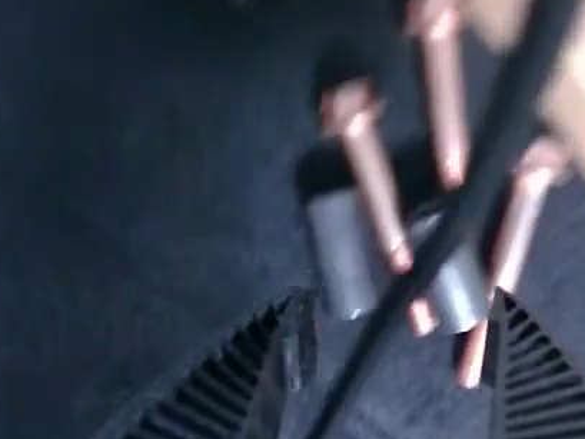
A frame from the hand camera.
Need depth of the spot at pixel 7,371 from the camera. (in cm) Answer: approx. 20.1 centimetres
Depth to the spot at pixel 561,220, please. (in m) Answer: approx. 0.197 metres
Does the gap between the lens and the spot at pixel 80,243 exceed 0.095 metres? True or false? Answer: true
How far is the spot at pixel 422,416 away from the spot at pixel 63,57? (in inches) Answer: approx. 6.1 inches
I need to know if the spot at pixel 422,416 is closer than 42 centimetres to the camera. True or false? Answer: true
